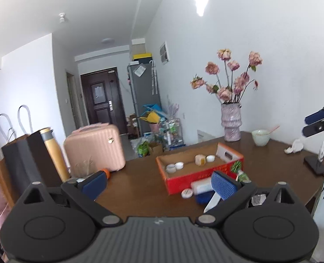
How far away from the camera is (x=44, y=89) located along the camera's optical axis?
2.303m

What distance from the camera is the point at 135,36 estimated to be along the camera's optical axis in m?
3.443

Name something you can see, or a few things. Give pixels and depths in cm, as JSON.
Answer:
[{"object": "box", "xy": [182, 180], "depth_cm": 55.2}]

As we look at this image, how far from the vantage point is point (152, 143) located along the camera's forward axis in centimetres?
289.7

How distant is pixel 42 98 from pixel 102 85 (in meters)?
2.434

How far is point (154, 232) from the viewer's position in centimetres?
5.2

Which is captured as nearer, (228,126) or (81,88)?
(228,126)

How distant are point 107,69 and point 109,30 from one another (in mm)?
1687

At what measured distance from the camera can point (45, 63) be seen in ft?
7.280

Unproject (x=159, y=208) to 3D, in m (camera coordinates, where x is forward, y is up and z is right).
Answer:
(0.494, -0.253, -0.007)

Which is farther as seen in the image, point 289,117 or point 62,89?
point 62,89

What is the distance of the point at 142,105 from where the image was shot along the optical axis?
131.28 inches

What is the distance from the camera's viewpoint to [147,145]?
2896mm

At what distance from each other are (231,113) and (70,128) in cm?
310.1

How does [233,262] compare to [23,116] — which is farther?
[23,116]

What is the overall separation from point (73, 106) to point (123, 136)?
1.782 meters

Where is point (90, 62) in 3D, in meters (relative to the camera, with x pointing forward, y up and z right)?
(4.311, 2.086, -2.141)

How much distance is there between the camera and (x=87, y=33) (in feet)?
9.008
